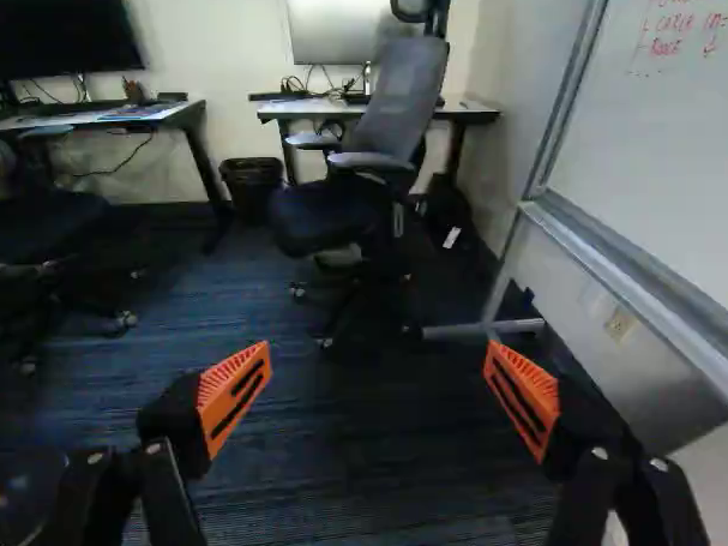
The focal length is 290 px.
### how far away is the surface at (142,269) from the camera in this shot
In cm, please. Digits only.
165

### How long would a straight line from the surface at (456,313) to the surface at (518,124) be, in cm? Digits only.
97

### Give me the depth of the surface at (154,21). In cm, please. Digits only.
154

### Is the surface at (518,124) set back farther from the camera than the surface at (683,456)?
yes

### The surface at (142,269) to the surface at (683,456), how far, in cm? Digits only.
230

